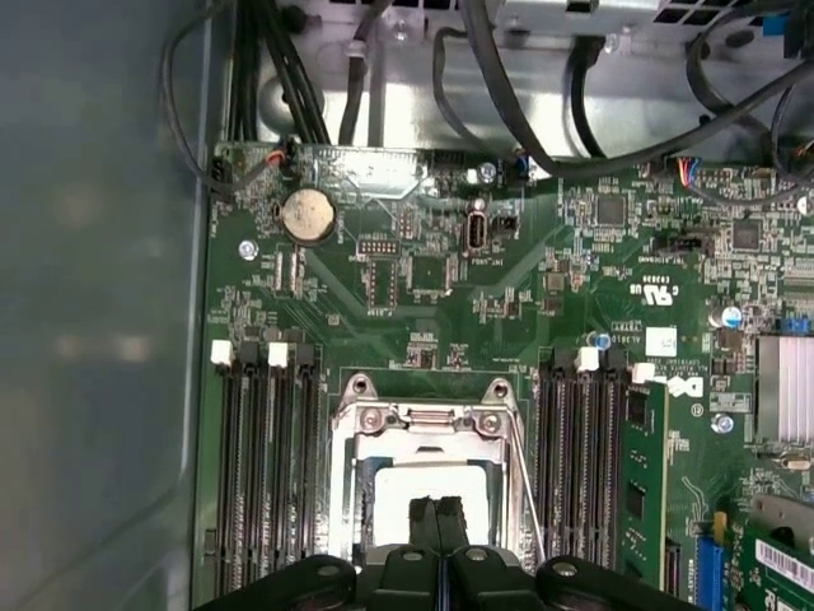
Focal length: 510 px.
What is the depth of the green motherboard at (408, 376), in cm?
20.0
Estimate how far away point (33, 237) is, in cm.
10.7
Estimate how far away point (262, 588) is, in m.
0.09
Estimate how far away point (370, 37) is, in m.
0.22
